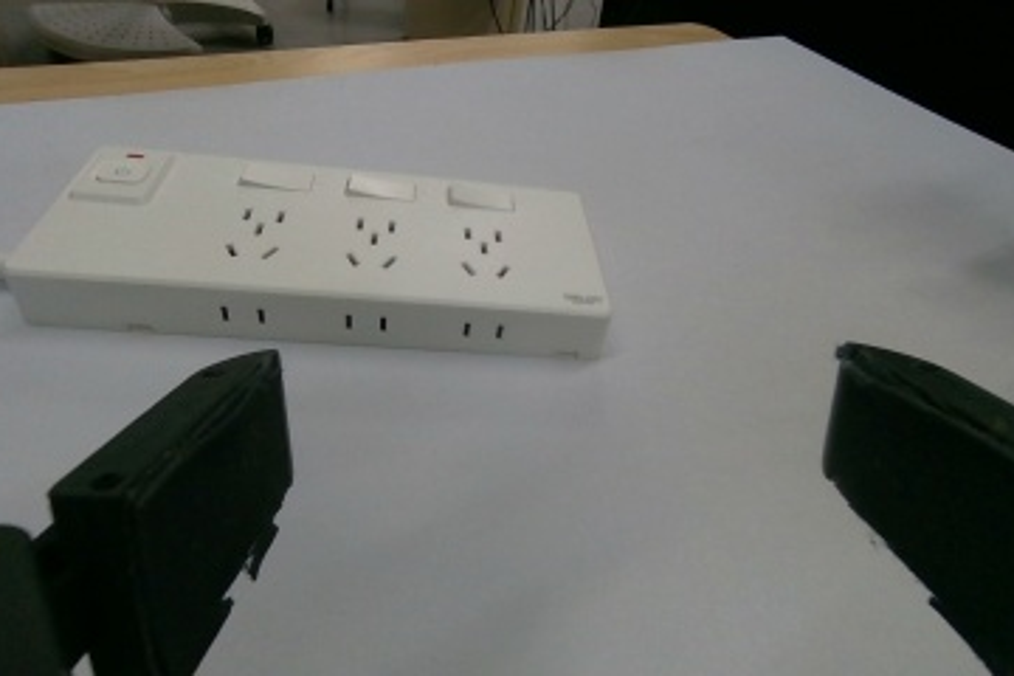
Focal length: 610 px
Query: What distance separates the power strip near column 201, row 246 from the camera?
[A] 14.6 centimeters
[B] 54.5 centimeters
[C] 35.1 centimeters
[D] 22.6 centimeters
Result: D
